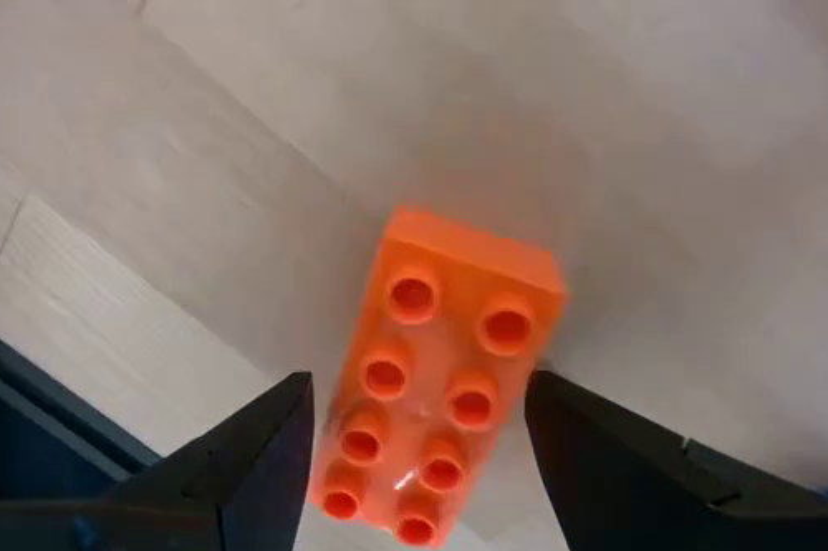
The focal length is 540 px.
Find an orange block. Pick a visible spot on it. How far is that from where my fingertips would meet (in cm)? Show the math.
Where the fingertips would meet: at (420, 390), depth ≈ 10.9 cm
Orange block: at (441, 397), depth ≈ 10.3 cm
Forward = object depth − fingertip depth = 10.3 − 10.9 = -0.6 cm
Right of the fingertips ≈ 0.3 cm
Down from the fingertips ≈ 0.0 cm
Distance = √(forward² + right² + down²) = √((-0.6)² + 0.3² + 0.0²) = 0.7 cm
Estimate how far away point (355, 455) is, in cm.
10.9
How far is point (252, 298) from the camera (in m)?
0.129
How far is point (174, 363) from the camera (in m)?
0.143
